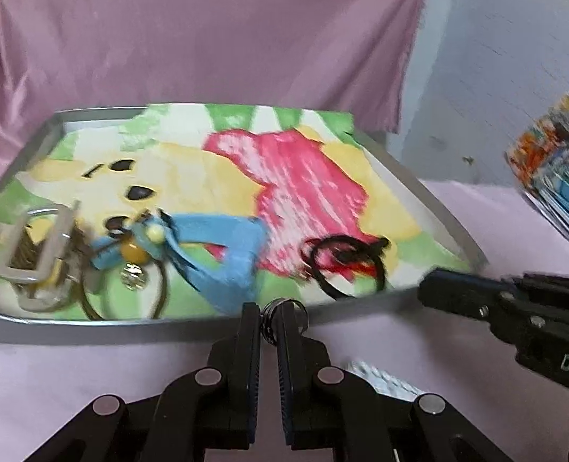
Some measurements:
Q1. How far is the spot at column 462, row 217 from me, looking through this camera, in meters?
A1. The camera is 0.348 m from the spot at column 462, row 217.

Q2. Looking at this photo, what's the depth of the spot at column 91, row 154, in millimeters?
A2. 263 mm, roughly.

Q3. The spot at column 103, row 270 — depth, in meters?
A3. Estimated at 0.173 m.

